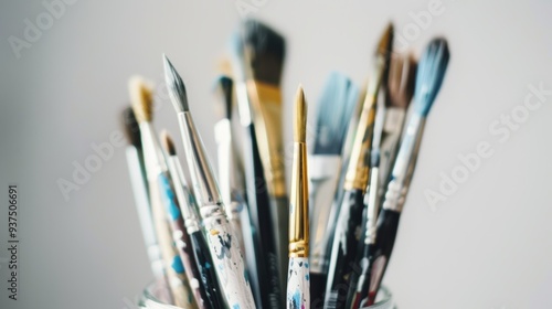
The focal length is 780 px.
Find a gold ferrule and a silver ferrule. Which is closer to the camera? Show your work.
Gold ferrule: at (269, 134), depth ≈ 32.1 cm
Silver ferrule: at (199, 163), depth ≈ 28.5 cm
Compare the depths: 28.5 < 32.1
Closer to the camera: silver ferrule
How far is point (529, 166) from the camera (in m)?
0.343
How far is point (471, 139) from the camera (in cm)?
34.5
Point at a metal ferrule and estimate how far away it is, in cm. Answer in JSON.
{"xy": [299, 204], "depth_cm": 28.3}
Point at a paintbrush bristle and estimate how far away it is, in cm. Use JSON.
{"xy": [335, 114], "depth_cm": 32.2}
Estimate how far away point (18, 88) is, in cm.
34.0
